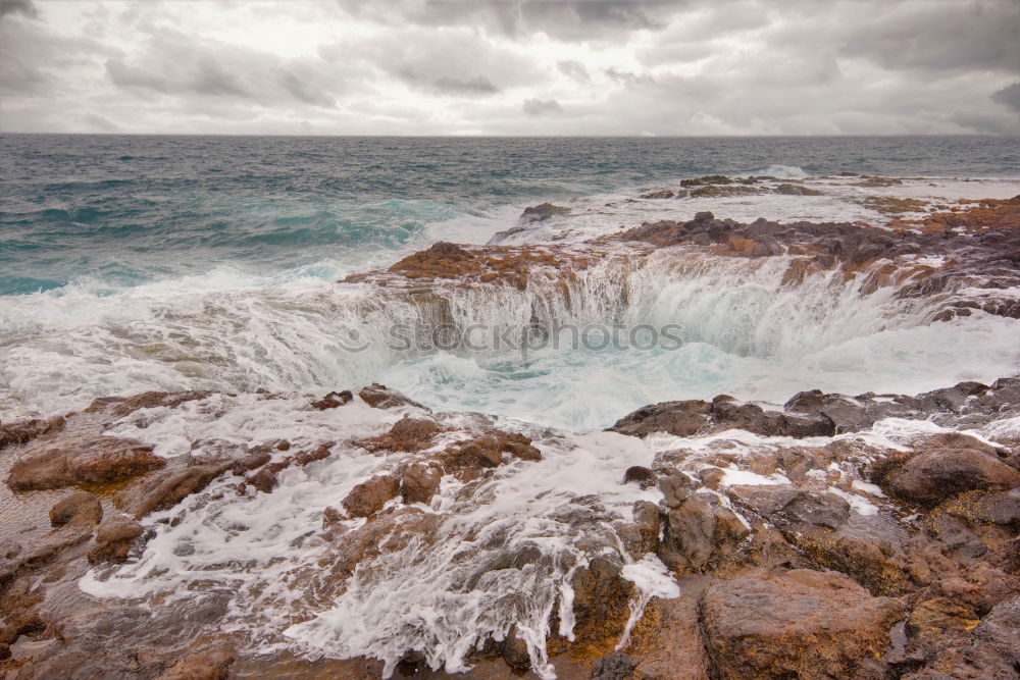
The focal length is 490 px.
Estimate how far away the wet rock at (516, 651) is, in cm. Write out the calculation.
Edge pixels: (511, 625), (525, 671)
Actual size ≈ 38.4 cm
Size in pixels = √((525 − 511)² + (671 − 625)²) = 48 px
Distance = focal length × actual size ÷ size in pixels = 490 × 38.4 ÷ 48 = 392.0 cm
